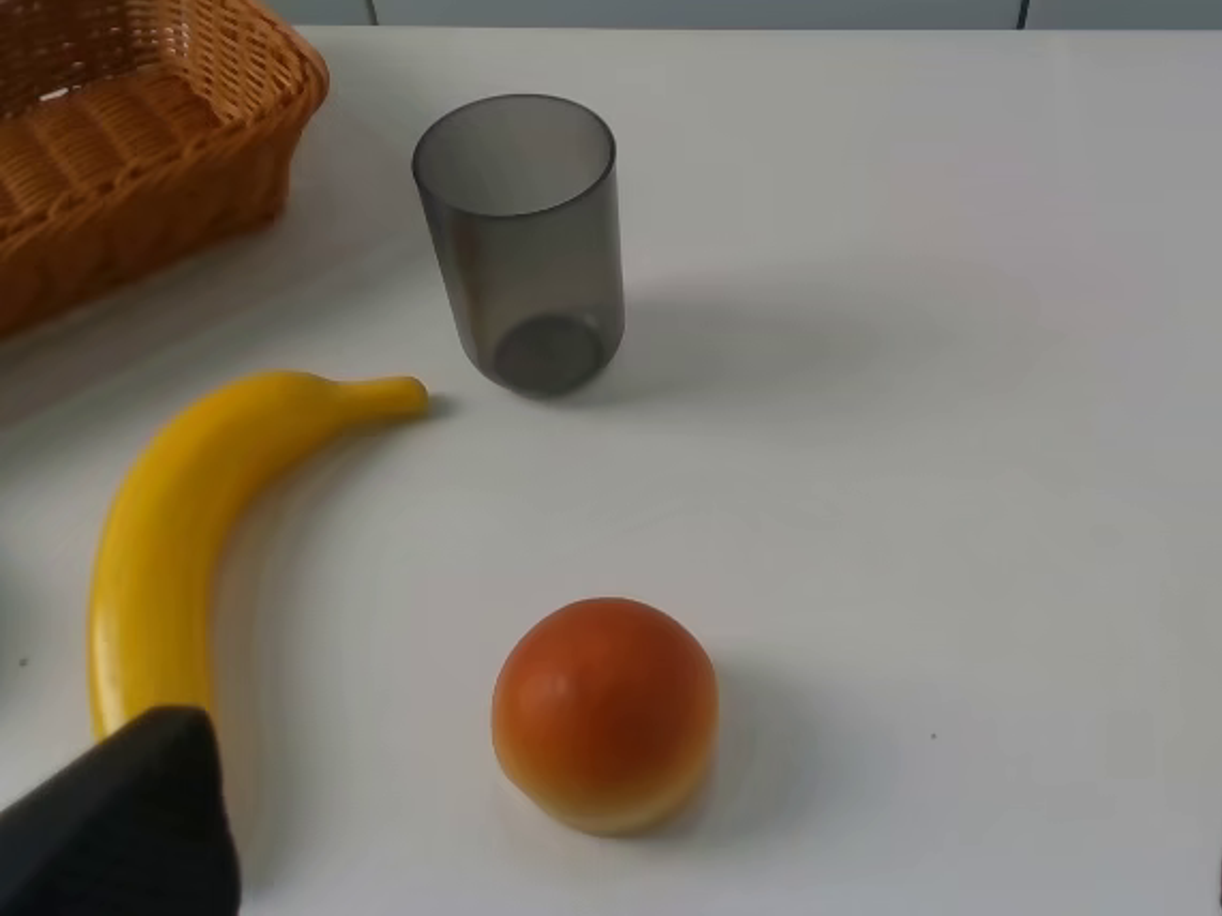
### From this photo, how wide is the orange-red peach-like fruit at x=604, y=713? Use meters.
Roughly 0.066 m.

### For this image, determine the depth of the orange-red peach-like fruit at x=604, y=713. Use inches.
That's 13.6 in.

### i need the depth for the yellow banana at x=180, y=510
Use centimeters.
I'd say 41.0 cm.

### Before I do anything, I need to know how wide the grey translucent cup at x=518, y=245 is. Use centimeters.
Approximately 6.6 cm.

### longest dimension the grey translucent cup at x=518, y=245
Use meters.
My estimate is 0.111 m.

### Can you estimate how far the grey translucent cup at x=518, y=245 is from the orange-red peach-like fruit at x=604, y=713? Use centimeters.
The distance is about 16.9 cm.

